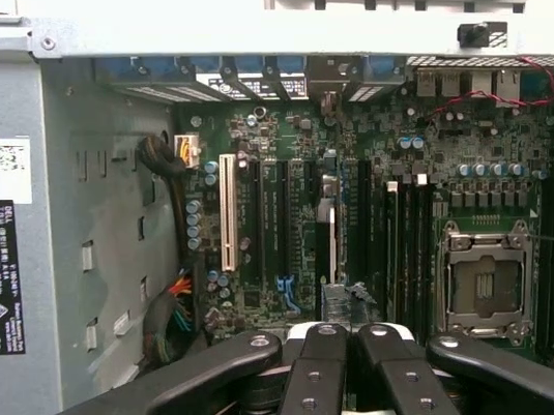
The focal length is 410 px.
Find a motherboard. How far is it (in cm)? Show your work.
Pixel: (402, 195)
Endpoints: (186, 207), (545, 210)
Size in pixels = √((545 − 186)² + (210 − 207)²) = 359 px
True size ≈ 27.6 cm
Depth = focal length × true size / size in pixels = 410 × 27.6 / 359 = 31.5 cm
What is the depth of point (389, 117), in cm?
30.9
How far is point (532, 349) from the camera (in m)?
0.326
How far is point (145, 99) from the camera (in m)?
0.255
